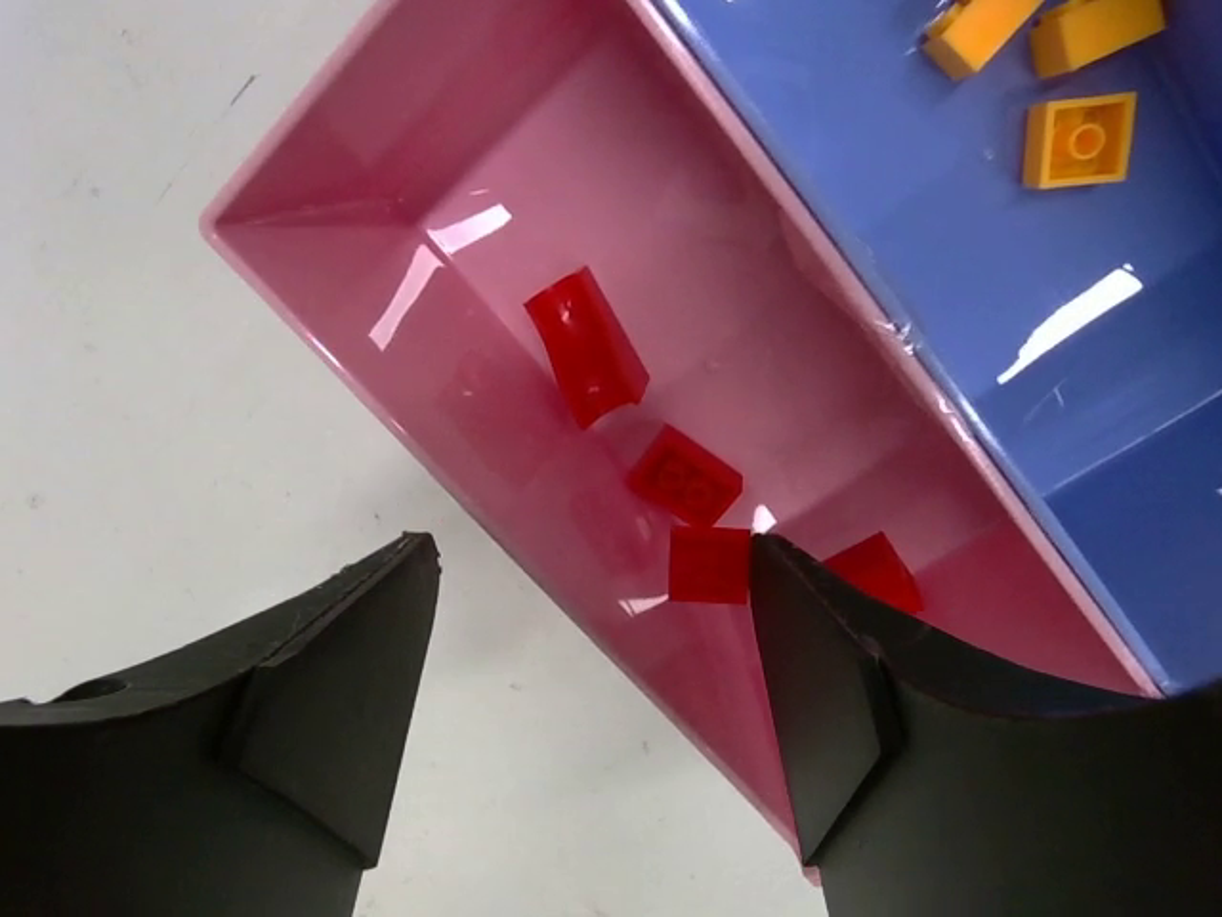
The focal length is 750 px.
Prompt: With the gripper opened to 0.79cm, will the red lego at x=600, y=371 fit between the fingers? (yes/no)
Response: No.

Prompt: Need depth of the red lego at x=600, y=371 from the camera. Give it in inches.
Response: Roughly 6.8in.

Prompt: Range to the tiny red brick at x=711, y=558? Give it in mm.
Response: Roughly 152mm.

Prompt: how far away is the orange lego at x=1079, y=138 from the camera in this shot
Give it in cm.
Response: Roughly 14.9cm.

